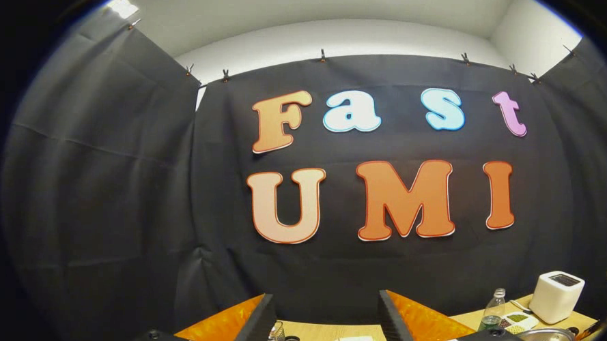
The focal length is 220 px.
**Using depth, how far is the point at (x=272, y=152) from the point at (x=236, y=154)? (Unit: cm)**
Straight line: 18.6 centimetres.

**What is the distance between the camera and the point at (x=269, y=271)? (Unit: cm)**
It's about 78.9 centimetres away.

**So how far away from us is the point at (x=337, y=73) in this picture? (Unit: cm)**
101.6 centimetres from the camera.

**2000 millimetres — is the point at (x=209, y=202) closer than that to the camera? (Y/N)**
Y

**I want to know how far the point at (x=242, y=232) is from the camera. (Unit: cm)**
About 87.1 centimetres from the camera.

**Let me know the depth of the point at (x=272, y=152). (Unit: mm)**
Roughly 939 millimetres.

